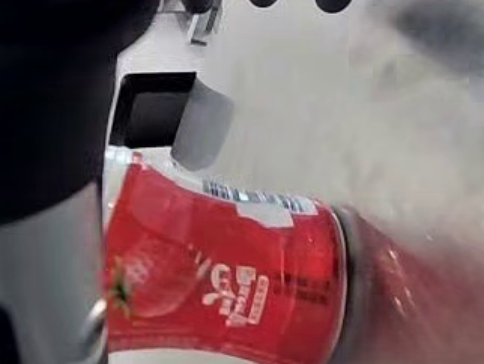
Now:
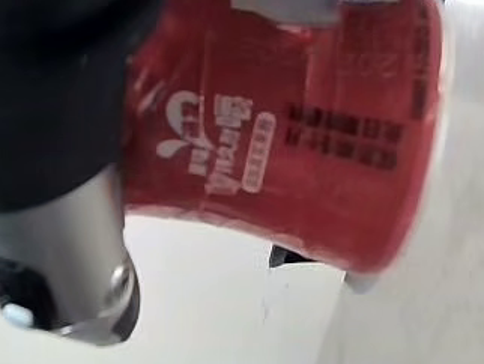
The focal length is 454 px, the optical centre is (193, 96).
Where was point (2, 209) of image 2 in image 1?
on the gripper
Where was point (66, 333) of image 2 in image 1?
on the gripper
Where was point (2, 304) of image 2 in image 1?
on the gripper
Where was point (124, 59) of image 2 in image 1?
on the gripper
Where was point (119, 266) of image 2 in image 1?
on the gripper
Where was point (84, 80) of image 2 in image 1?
on the gripper
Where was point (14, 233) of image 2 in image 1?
on the gripper
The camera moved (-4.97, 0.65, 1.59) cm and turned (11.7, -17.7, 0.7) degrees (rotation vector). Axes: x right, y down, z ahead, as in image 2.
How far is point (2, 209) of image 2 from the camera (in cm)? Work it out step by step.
Same point in image 1: it moves with the camera, so can't triangulate
Depth ≈ 6.8 cm
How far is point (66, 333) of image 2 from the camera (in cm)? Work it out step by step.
Same point in image 1: it moves with the camera, so can't triangulate
Depth ≈ 8.4 cm
